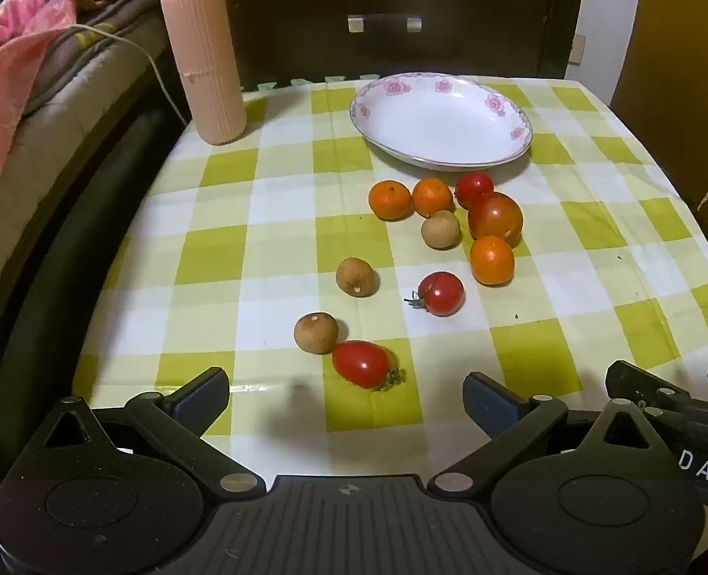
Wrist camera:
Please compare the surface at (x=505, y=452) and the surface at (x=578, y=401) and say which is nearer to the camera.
surface at (x=505, y=452)
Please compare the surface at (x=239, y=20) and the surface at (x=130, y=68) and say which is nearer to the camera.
surface at (x=130, y=68)
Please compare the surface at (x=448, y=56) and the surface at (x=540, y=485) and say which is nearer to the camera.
surface at (x=540, y=485)
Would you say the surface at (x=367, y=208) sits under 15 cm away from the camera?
No
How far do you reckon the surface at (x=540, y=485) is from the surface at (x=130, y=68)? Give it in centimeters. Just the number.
45.9
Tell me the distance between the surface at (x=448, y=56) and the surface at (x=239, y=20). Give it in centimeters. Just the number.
27.3
